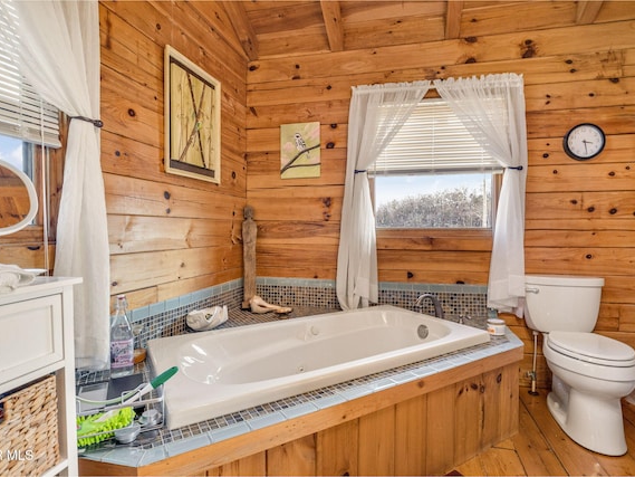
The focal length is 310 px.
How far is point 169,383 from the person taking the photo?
1121 mm

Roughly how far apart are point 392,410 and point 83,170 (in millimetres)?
1489

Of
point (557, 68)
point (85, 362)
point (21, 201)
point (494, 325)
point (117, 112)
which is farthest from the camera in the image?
point (557, 68)

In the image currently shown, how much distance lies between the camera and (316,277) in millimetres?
2442

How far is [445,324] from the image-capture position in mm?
1784

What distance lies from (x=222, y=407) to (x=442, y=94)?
7.40 ft

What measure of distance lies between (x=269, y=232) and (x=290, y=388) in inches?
60.2

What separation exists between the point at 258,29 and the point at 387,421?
2700mm

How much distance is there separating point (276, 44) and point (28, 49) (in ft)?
5.75

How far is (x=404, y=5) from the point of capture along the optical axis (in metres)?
2.14

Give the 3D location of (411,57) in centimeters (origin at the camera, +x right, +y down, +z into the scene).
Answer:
(69, -132, 224)

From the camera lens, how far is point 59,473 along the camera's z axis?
79cm

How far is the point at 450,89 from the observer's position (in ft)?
7.00

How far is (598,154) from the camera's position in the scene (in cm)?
197

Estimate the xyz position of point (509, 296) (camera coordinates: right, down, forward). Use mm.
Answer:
(1290, 389, 2028)

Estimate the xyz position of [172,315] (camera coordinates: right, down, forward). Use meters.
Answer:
(-0.80, 0.43, 1.76)

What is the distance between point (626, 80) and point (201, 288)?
9.99 feet

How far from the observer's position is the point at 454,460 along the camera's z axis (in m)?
1.40

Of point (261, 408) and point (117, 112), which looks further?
point (117, 112)

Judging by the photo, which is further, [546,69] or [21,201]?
[546,69]

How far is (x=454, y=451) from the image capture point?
1391 millimetres

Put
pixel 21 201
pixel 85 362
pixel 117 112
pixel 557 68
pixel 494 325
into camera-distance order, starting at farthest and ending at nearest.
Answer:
pixel 557 68 > pixel 494 325 > pixel 117 112 > pixel 85 362 > pixel 21 201

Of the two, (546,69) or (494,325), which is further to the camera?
(546,69)
